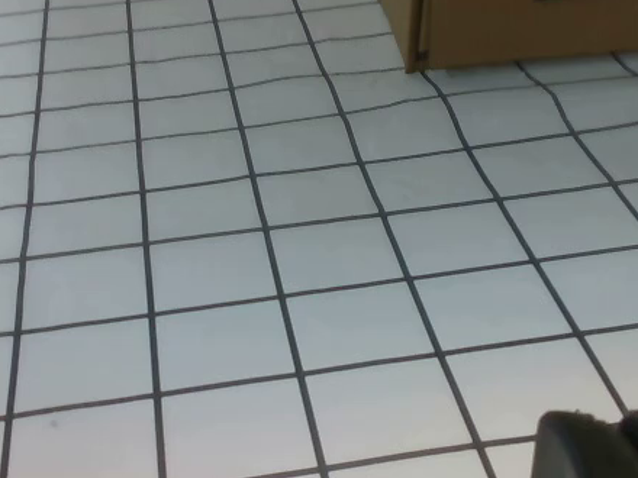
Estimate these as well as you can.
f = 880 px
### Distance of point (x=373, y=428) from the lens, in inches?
It's roughly 10.5 inches from the lens.

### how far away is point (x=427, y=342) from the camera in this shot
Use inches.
Looks like 11.5 inches.

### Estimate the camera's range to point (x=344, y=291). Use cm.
Looks like 31.2 centimeters.

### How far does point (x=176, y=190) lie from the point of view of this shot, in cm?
Approximately 36.2 centimeters.

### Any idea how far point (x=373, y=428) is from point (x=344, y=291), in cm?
~6.1 centimeters

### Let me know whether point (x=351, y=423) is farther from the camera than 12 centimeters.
Yes.

